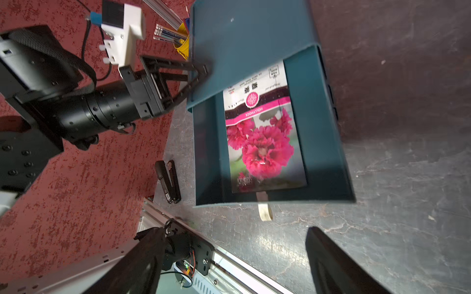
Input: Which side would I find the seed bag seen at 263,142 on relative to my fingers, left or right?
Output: Right
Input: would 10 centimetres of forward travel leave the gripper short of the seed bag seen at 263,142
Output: Yes
